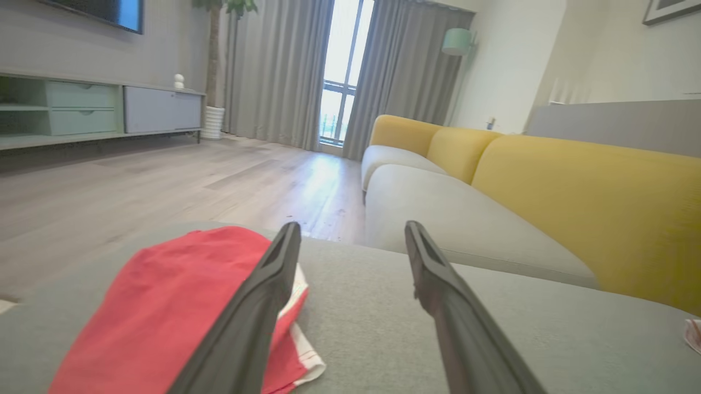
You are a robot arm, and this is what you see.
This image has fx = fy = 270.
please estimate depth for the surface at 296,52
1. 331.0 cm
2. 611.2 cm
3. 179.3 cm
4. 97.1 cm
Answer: 1
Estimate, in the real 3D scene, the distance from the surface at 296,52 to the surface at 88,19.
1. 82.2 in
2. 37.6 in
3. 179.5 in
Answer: 1
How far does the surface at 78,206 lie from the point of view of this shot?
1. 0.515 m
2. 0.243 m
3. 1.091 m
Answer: 3
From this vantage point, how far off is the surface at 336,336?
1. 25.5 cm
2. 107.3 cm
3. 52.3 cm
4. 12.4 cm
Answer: 1
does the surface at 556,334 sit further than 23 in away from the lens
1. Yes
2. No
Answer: 2
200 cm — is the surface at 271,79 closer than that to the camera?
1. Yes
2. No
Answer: 2
